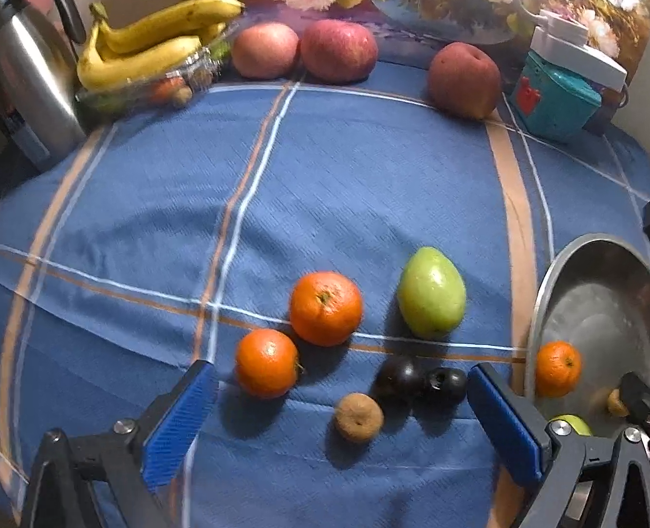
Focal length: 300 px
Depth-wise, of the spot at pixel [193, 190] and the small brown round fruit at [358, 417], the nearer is the small brown round fruit at [358, 417].
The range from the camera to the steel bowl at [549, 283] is 14.6 centimetres.
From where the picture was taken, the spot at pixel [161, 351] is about 16.2 centimetres away.
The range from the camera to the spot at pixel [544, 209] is 19.9 centimetres.
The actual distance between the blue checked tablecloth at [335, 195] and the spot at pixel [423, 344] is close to 11.5 centimetres.
